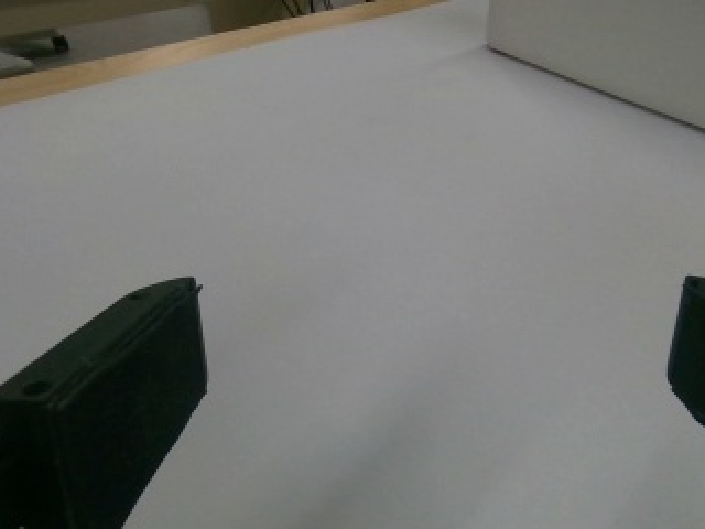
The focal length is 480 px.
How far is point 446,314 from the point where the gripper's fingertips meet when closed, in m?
0.099

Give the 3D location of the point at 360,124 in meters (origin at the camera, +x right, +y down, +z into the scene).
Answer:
(0.006, -0.095, 0.327)

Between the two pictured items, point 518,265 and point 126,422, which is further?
point 518,265

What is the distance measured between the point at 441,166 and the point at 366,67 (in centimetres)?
15.3

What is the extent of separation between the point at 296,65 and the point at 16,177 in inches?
8.53

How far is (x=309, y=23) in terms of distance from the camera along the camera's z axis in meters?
0.521

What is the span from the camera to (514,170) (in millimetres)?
293

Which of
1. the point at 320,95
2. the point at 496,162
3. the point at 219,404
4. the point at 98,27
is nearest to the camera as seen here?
the point at 219,404

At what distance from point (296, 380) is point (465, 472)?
0.069 m

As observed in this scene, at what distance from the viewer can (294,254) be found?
23.3cm

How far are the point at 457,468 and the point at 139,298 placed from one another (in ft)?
0.401

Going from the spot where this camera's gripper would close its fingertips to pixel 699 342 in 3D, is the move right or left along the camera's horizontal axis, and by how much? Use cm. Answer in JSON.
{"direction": "right", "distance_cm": 4.1}

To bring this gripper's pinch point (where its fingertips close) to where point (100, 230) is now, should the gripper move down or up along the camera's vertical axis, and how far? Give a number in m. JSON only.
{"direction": "up", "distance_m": 0.024}

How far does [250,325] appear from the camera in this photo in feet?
0.662

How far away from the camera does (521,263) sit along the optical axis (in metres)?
0.232

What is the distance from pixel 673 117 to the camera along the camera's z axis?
349 mm

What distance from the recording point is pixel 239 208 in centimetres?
25.7

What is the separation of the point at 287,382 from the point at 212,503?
0.047 metres

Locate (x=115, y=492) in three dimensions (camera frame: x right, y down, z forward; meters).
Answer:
(-0.032, 0.031, 0.067)

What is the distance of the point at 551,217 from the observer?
10.23 inches

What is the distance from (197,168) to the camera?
0.283m

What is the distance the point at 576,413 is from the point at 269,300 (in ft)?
0.432

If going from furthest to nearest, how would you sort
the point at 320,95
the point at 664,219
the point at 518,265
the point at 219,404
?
the point at 320,95 > the point at 664,219 > the point at 518,265 > the point at 219,404

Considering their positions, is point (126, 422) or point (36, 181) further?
point (36, 181)

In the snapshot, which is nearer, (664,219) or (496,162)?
(664,219)

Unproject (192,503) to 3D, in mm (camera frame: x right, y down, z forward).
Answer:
(-49, 74, 151)

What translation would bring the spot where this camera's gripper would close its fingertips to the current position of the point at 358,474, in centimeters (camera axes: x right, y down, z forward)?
(-1.6, 6.2, 4.5)
